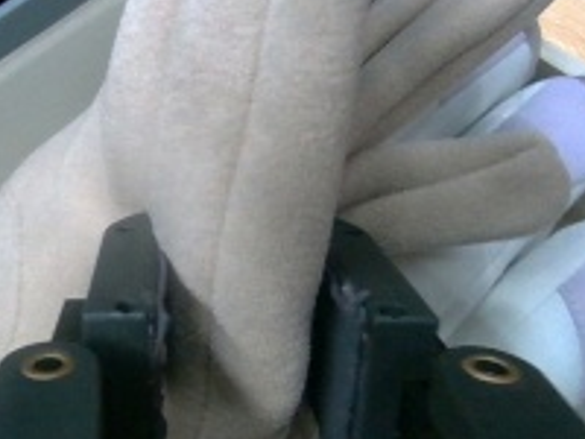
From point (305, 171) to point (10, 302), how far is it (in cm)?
6.9

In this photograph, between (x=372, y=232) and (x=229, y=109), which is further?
(x=372, y=232)

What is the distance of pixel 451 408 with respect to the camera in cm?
6.7

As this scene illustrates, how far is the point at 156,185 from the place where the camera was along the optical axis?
91mm

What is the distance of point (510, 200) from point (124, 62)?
63mm

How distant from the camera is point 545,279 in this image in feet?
0.35

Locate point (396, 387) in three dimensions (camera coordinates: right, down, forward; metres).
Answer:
(0.012, 0.019, 0.076)

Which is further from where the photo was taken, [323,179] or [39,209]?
[39,209]

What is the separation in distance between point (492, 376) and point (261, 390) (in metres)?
0.03

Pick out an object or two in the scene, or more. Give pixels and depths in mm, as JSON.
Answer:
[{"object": "beige glove", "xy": [253, 48], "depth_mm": 80}]

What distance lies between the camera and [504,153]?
0.11 metres

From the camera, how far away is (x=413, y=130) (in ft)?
0.42

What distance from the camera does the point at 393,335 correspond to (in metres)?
0.07

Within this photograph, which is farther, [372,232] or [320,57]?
[372,232]

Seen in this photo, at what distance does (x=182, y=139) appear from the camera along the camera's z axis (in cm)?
8.5

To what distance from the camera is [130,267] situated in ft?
0.27

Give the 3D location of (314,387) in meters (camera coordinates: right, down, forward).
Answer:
(0.003, 0.024, 0.090)

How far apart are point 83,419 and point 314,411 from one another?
0.134 feet
